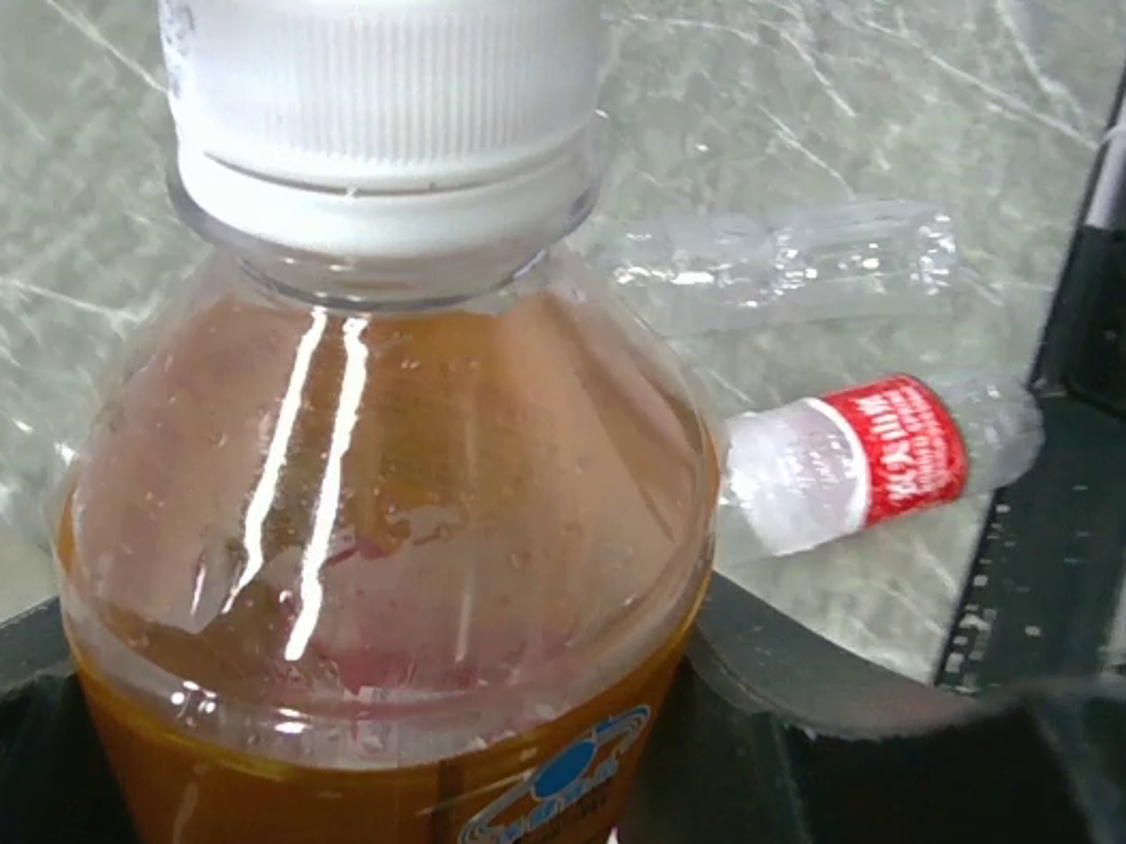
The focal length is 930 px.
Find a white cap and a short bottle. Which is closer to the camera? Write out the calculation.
White cap: at (377, 5), depth ~ 5.4 cm
Short bottle: at (874, 451), depth ~ 40.3 cm
Comparison: 5.4 < 40.3
Closer: white cap
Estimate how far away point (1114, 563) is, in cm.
43.3
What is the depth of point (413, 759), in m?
0.064
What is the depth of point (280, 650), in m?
0.063
